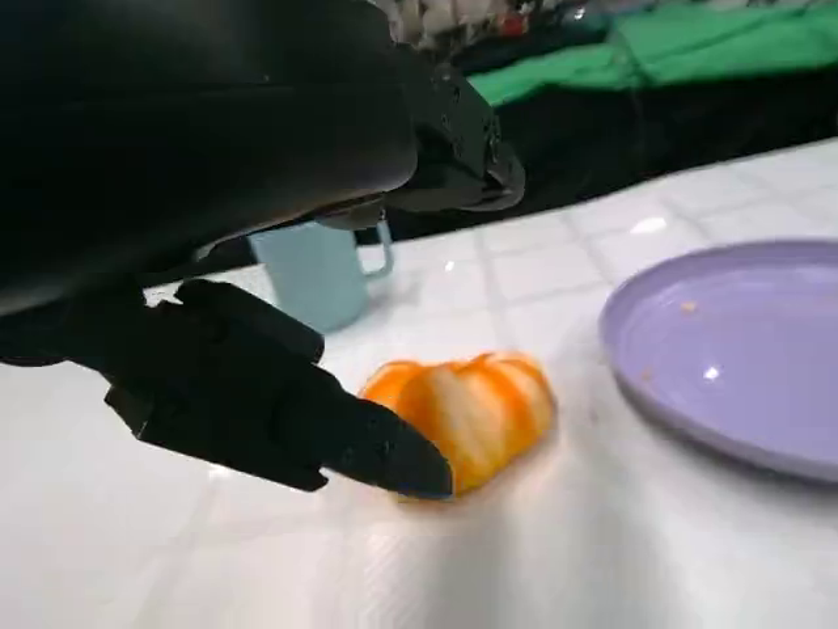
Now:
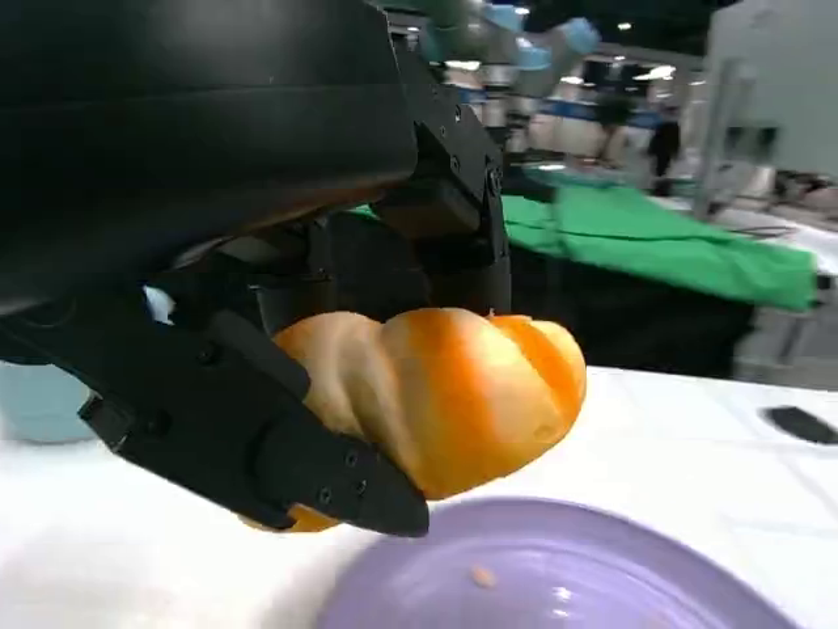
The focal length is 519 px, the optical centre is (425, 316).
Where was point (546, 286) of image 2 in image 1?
[633, 117]
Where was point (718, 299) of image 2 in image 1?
[807, 72]
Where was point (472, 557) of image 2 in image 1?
[675, 298]
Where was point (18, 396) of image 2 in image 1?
[310, 295]
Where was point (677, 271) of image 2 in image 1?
[759, 59]
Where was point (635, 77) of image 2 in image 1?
out of view
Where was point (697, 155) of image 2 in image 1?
out of view
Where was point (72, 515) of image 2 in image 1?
[386, 354]
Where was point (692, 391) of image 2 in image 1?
[803, 157]
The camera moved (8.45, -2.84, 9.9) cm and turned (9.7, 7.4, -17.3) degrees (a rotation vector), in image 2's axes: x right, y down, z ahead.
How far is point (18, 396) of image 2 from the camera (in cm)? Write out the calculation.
Same point in image 1: (310, 295)
Lens distortion: small
Without the rotation = (310, 295) rotated by (-9.7, -7.4, 17.3) degrees = (236, 338)
Parallax in x = 236 - 18 = 218 px
Pixels from centre = 236 - 425 = -189 px
Depth = (focal length * move right - pixels from centre * move ahead) / parallax = (519 * 8.45 - (-189) * 9.9) / 218 = (4385.55 - (-1871.1)) / 218 = 6256.65 / 218 = 28.7 cm
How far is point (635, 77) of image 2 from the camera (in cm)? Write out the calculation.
Same point in image 1: out of view, so can't triangulate
Estimated depth ~ 330.5 cm
